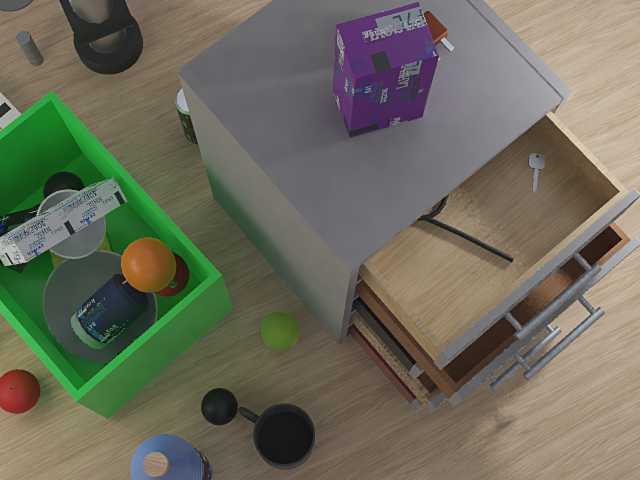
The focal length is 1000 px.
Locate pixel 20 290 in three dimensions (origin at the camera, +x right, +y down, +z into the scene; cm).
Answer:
(-48.2, 8.1, 161.4)

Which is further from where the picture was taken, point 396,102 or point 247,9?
point 247,9

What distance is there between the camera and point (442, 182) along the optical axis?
1.173 m

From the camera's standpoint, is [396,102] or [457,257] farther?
[457,257]

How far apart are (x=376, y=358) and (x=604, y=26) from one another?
727 millimetres

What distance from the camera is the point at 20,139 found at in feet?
4.907

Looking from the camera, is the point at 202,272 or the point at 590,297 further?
the point at 590,297

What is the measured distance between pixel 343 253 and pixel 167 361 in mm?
518

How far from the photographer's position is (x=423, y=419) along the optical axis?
1.566 m

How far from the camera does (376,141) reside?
3.894ft

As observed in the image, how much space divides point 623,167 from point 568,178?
1.512 ft

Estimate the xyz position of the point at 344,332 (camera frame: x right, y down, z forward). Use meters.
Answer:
(0.037, 0.140, 1.522)

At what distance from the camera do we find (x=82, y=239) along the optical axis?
5.055ft

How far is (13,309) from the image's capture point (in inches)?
57.36

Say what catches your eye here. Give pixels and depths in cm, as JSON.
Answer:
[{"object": "cylinder", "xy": [29, 48], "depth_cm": 166.4}, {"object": "box", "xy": [383, 69], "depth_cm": 103.6}]

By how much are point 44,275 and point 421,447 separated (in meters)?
0.661

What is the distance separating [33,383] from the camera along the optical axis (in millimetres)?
1528

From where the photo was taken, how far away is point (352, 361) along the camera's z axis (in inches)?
62.60
